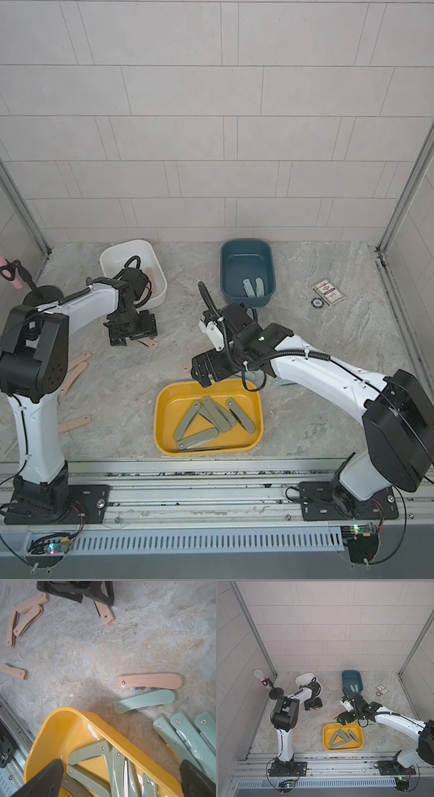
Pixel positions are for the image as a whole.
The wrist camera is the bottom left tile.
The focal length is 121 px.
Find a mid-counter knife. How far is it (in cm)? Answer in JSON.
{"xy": [150, 681], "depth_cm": 19.5}
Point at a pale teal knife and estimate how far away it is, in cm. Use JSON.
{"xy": [144, 701], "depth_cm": 19.6}
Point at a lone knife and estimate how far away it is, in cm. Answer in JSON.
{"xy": [13, 671], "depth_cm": 31.5}
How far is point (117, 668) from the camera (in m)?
0.225
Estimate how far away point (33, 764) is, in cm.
20.6
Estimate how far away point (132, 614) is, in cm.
21.9
